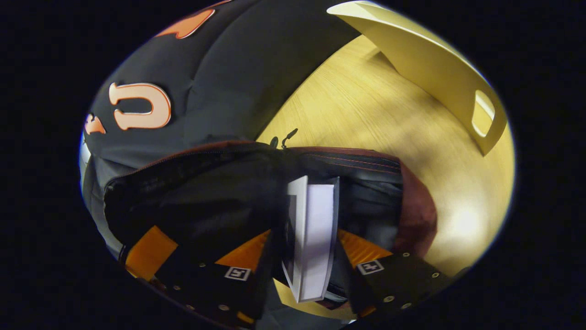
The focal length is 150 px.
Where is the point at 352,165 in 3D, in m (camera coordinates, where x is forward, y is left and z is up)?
(0.184, -0.078, 0.004)

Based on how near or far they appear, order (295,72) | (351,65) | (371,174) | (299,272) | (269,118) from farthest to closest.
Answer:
(269,118) → (295,72) → (351,65) → (371,174) → (299,272)

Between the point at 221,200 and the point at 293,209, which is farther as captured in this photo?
the point at 221,200

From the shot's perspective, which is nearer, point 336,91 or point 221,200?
point 221,200

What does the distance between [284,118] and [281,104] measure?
0.227 feet

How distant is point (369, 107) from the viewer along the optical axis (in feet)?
0.72

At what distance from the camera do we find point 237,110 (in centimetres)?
40.8

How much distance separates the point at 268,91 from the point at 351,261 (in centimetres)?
46.1

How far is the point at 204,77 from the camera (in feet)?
0.81

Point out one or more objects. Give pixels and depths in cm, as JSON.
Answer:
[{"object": "white book", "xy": [314, 238], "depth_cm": 10.5}]

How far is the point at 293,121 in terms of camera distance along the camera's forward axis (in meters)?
0.40

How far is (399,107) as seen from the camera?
17.3 centimetres

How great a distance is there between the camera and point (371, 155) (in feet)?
0.55

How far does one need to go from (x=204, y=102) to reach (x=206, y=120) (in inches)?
3.56

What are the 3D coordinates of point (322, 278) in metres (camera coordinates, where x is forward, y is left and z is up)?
(0.098, -0.026, -0.117)

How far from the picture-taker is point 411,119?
157 millimetres

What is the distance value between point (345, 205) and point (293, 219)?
9.9cm

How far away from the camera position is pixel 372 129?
0.706 ft
